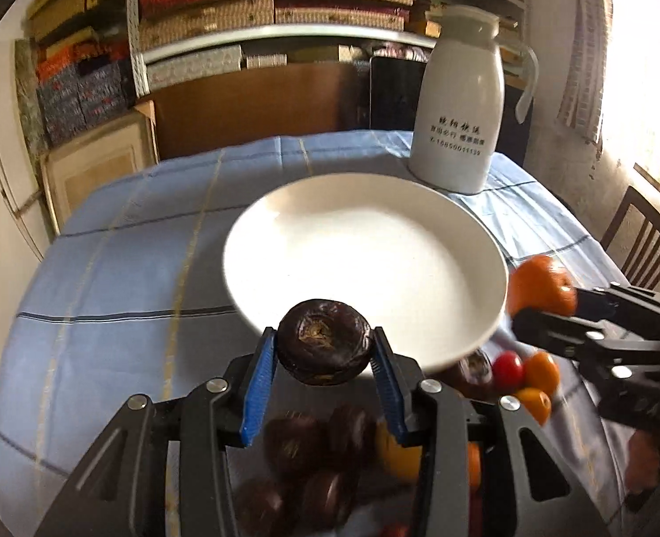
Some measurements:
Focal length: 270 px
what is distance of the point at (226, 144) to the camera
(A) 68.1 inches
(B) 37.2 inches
B
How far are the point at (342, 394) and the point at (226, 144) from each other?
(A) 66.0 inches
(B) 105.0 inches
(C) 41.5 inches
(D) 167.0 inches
C
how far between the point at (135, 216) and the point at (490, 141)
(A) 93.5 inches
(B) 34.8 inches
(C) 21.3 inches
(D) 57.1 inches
C
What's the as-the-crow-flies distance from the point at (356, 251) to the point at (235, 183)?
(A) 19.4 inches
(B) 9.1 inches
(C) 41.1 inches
B
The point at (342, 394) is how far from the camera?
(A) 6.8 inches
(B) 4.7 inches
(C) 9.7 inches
A
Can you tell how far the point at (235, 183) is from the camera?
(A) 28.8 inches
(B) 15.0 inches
B
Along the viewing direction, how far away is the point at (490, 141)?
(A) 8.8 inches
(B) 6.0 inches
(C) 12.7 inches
C
